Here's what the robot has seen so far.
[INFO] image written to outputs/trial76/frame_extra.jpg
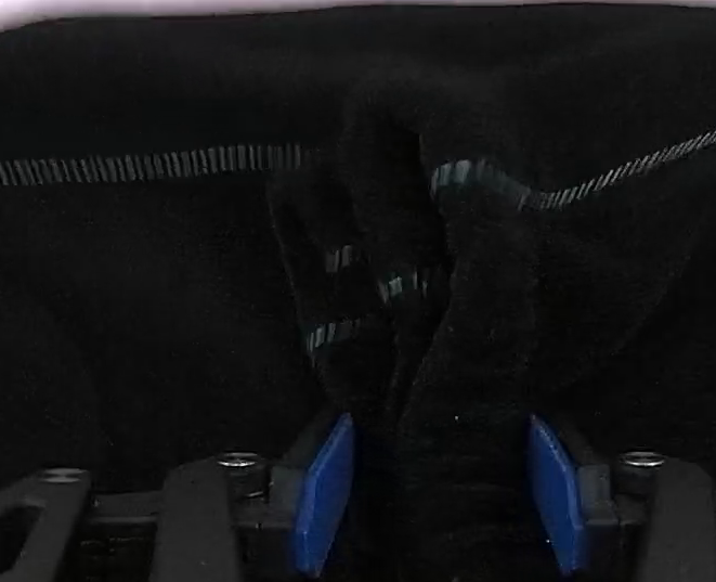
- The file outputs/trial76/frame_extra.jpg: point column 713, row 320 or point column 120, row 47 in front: point column 713, row 320
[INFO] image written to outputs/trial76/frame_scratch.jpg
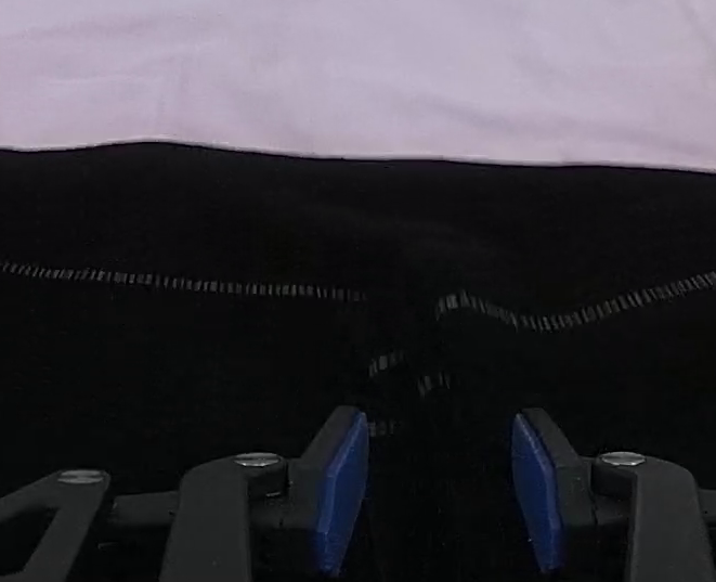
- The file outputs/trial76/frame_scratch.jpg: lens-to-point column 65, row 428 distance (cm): 21.8
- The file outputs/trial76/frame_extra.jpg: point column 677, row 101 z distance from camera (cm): 16.8
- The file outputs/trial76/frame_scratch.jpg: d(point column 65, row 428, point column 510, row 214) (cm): 15.4
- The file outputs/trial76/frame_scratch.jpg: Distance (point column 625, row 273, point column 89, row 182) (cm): 17.6
